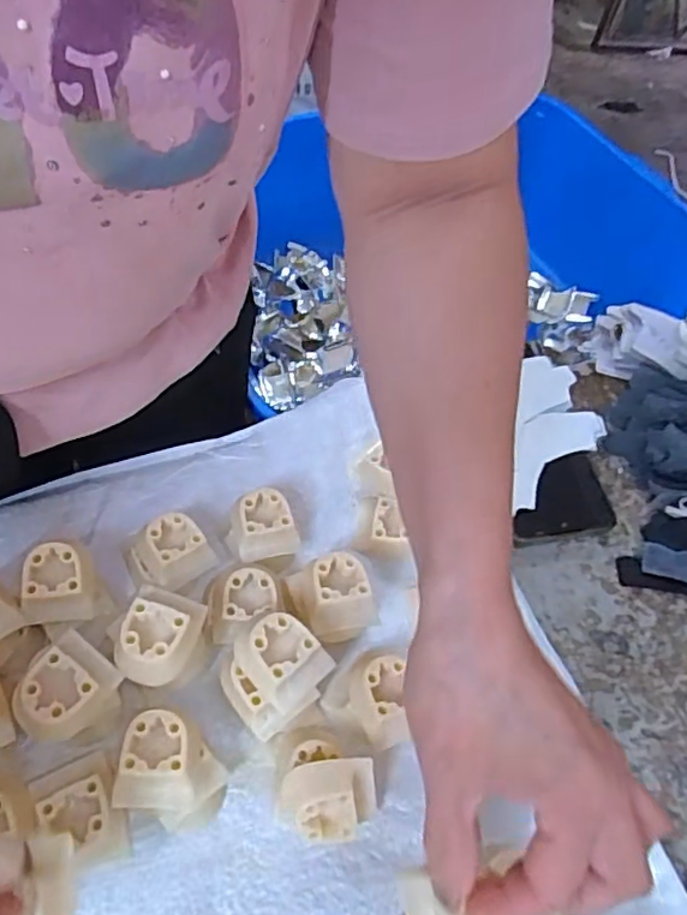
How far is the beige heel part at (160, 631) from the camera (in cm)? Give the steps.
Edge pixels: (174, 593), (137, 684)
True span ≈ 5.0 cm
Span in the image = sqrt((174 - 137)^2 + (684 - 593)^2) = 98 px
Focal length ≈ 690 px
Depth = focal length * true span / span in the image = 690 * 5.0 / 98 = 35.2 cm
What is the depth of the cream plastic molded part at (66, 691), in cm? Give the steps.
Edge pixels: (101, 654), (24, 732)
True span ≈ 5.4 cm
Span in the image = sqrt((101 - 24)^2 + (732 - 654)^2) = 110 px
Depth = focal length * true span / span in the image = 690 * 5.4 / 110 = 33.9 cm
